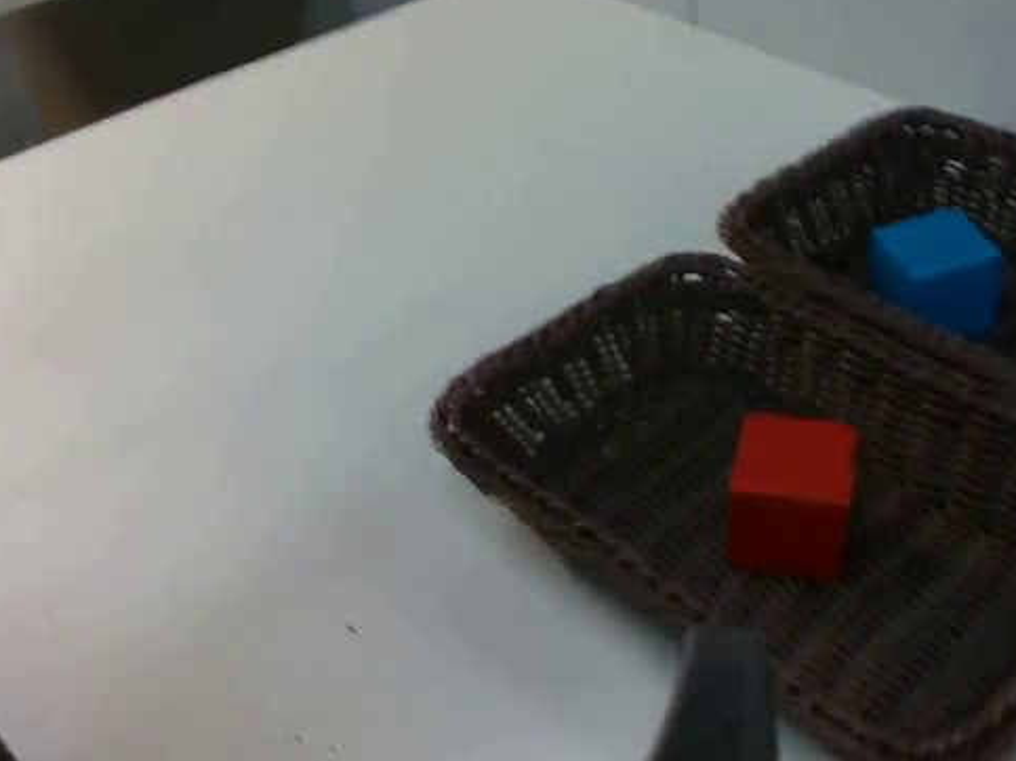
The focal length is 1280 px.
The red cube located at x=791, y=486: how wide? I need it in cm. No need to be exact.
5 cm
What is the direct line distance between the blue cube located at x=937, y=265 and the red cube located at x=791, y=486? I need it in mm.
173 mm
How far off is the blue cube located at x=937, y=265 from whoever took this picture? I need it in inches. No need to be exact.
25 in
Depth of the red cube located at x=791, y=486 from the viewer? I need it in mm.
529 mm
